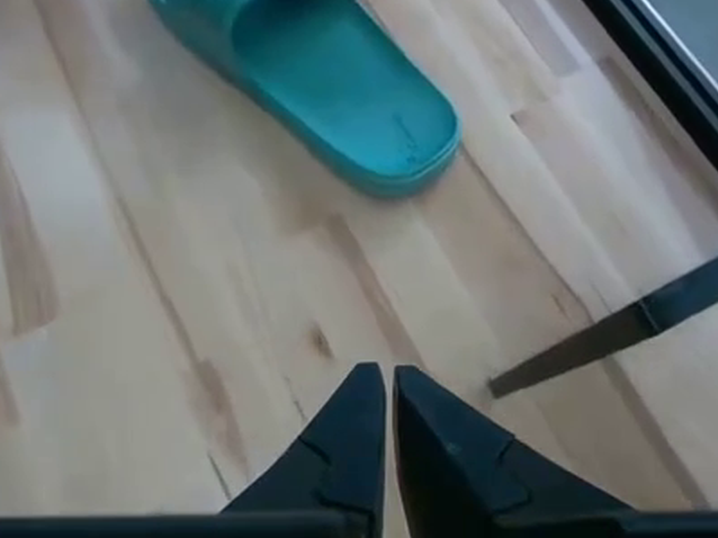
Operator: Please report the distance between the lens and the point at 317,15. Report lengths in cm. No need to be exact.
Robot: 39cm
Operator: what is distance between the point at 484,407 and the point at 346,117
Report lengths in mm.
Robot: 193mm
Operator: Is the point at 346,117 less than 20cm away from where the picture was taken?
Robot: No
